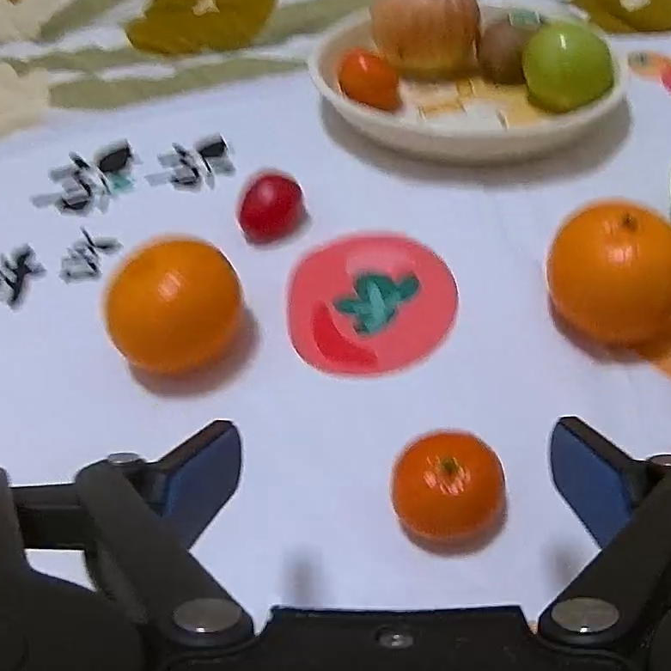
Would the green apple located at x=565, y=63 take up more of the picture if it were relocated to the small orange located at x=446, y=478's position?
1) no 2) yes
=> 2
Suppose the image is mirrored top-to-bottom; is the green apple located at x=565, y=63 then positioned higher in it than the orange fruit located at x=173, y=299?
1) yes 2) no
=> 2
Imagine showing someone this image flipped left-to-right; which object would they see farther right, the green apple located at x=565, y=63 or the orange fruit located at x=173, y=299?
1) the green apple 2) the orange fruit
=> 2
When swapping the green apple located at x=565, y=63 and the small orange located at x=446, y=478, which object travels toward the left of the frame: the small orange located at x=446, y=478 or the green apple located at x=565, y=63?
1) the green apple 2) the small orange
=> 1
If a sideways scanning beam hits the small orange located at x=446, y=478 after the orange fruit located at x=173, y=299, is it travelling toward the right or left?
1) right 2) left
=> 1
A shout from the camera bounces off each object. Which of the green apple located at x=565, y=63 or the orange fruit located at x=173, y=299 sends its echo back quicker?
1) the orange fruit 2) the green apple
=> 1
